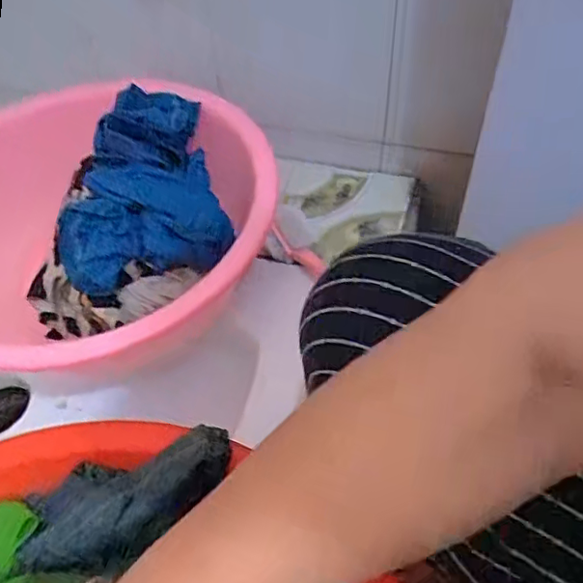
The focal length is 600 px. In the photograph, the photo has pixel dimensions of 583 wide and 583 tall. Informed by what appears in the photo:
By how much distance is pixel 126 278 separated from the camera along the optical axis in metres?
0.589

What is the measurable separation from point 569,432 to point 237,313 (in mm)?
488

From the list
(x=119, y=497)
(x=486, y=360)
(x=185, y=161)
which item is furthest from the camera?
(x=185, y=161)

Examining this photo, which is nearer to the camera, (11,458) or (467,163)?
(11,458)

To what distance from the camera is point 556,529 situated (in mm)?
270

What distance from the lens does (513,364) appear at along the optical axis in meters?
0.210

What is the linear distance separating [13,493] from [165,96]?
41.4cm

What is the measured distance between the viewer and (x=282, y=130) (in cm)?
73.7

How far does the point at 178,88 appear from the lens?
63.0 cm

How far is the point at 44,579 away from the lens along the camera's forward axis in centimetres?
37.7

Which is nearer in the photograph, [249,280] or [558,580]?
[558,580]

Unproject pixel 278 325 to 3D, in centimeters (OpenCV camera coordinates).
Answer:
(-1.5, 3.9, 68.4)

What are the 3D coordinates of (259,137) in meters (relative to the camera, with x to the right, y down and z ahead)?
(-0.033, -0.155, 0.603)

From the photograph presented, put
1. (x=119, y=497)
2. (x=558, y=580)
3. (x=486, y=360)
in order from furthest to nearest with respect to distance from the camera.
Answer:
(x=119, y=497) → (x=558, y=580) → (x=486, y=360)

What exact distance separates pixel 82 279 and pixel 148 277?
0.064 meters

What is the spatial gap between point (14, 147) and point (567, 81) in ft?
2.320

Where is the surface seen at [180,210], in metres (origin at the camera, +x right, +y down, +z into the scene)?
(-0.104, -0.075, 0.559)

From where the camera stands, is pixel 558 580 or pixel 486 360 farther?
pixel 558 580

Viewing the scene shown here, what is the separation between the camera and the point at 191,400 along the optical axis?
0.690 metres

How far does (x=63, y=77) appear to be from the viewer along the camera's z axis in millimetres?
822

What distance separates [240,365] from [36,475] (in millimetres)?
305

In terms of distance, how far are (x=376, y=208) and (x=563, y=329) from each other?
55.2cm

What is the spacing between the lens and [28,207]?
841mm
